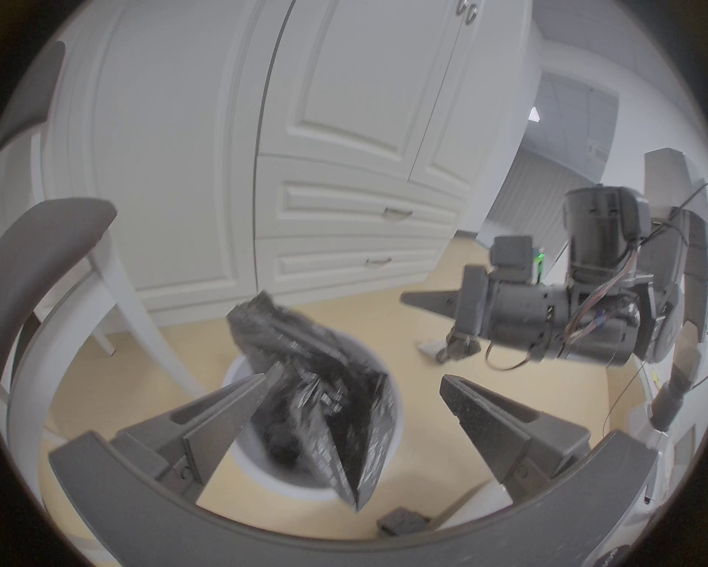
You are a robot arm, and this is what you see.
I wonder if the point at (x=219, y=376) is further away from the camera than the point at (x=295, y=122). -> Yes
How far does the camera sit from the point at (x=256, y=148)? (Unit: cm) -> About 28.4 cm
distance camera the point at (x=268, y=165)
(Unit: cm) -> About 31.6 cm
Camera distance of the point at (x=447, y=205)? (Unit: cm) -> About 64.5 cm
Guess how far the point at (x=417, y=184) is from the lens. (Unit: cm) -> About 52.1 cm
